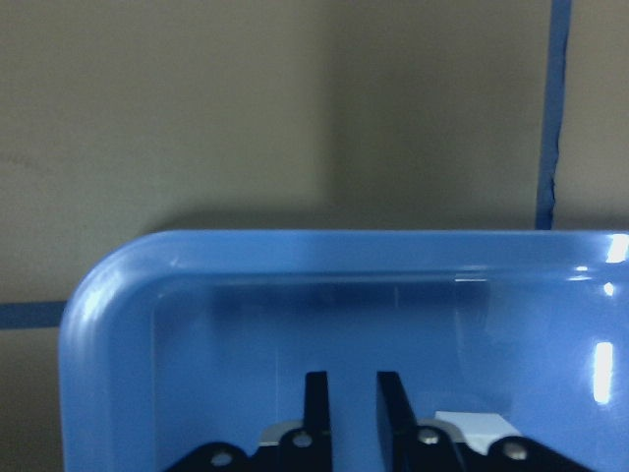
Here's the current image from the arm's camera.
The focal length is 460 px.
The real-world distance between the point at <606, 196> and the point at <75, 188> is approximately 9.0 inches.
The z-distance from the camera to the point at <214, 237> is 5.6 inches.
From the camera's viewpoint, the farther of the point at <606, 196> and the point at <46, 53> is the point at <606, 196>.
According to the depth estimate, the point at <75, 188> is 6.5 inches from the camera.
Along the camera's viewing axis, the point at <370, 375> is 7.7 inches out.
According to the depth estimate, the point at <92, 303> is 5.4 inches from the camera.
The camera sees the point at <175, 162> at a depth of 6.8 inches.
